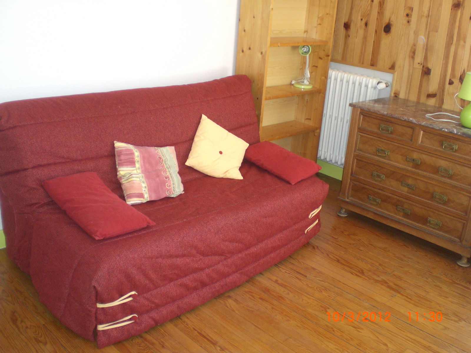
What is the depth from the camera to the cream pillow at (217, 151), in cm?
349.7
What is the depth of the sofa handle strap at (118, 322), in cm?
248.0
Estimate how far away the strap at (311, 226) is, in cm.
360.5
